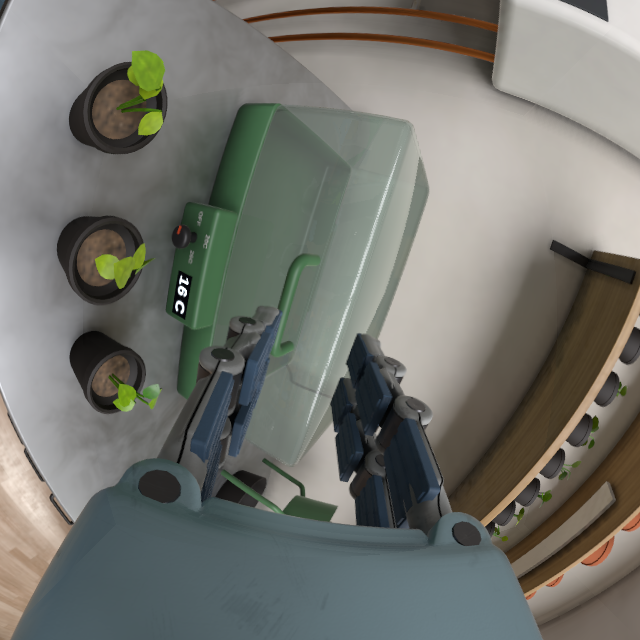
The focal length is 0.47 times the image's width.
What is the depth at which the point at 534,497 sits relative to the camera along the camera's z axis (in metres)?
0.38

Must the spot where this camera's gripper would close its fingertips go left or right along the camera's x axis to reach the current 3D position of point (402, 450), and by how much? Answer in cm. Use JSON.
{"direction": "right", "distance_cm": 3.2}

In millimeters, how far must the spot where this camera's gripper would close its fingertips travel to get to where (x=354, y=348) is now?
30

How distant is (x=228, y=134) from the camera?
26.4 cm

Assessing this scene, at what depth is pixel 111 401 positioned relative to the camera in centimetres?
20.9

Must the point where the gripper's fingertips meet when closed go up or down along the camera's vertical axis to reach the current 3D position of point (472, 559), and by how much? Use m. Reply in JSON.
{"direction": "down", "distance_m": 0.017}

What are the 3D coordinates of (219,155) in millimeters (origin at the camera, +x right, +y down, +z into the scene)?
(-104, -170, 269)

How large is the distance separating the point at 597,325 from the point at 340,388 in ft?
1.46

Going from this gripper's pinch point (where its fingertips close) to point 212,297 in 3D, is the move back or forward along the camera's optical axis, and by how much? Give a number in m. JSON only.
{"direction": "forward", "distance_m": 0.138}

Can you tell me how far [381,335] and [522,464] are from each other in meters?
0.39

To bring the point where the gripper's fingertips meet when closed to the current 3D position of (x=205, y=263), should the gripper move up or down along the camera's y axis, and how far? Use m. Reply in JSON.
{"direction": "up", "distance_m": 0.080}

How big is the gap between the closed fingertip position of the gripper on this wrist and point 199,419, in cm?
8.6

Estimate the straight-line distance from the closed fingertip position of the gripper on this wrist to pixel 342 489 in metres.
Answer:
0.82

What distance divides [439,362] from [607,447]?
50.8 cm

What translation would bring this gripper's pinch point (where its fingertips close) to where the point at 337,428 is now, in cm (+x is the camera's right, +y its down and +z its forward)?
(1.5, 2.7, 0.1)

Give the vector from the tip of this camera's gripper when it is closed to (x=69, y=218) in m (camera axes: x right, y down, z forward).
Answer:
(-0.179, -0.104, 0.014)

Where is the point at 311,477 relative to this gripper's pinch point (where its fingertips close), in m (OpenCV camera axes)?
(-0.020, 0.460, 0.705)

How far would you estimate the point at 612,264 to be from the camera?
12.08 inches

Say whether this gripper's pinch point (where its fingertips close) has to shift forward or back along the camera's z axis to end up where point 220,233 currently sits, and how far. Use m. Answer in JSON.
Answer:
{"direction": "forward", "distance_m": 0.112}

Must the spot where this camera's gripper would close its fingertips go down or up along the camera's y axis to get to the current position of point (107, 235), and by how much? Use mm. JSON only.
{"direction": "up", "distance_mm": 85}
